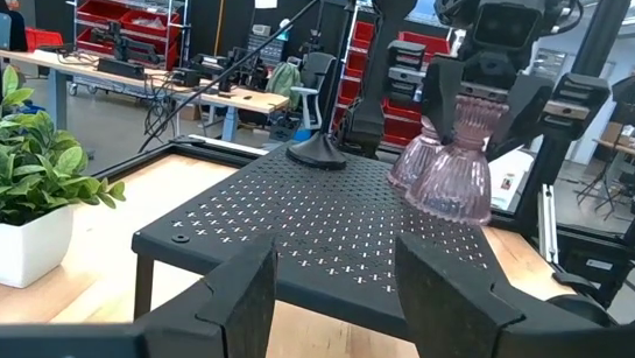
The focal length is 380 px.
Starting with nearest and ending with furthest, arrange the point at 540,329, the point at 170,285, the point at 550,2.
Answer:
the point at 540,329, the point at 550,2, the point at 170,285

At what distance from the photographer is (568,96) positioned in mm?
317

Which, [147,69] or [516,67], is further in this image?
[147,69]

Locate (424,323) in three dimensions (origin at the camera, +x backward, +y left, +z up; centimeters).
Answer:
(-8.6, -2.4, -3.3)

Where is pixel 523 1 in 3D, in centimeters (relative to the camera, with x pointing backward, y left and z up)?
(-29.8, -15.9, 13.7)

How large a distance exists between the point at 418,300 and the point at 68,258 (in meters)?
0.407

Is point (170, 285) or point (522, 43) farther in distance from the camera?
point (170, 285)

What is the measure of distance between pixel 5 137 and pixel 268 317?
1.056ft

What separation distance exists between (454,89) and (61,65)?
2.335 m

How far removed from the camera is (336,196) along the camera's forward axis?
329mm

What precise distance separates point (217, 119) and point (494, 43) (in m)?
3.258

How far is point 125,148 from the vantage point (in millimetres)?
3165

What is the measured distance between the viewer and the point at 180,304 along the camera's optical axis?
6.3 centimetres

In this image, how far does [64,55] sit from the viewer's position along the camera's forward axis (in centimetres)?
223.0

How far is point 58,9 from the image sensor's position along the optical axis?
4.122 meters

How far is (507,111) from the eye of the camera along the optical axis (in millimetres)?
300

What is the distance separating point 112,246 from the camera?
0.414 m

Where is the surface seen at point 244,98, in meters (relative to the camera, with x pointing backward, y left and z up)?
(-2.217, 0.435, 0.473)

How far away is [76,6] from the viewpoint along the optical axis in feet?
14.001

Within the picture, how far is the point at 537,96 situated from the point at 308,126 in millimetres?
3304

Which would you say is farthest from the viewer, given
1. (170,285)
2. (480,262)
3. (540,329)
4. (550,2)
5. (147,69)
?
(147,69)

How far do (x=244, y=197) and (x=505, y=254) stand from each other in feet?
1.759

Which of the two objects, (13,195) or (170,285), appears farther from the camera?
(170,285)
